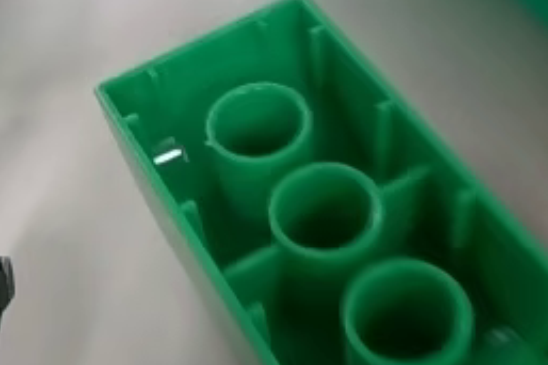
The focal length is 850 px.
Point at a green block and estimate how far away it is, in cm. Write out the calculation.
Location: (414, 329)
Edges: (227, 316), (456, 160)
Size in the image = √((456 − 227)² + (316 − 160)²) = 277 px
Physical size ≈ 2.9 cm
Distance from the camera = focal length × physical size ÷ size in the image = 850 × 2.9 ÷ 277 = 8.9 cm
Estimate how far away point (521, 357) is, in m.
0.087
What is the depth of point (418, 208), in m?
0.096
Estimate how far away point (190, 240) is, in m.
0.091
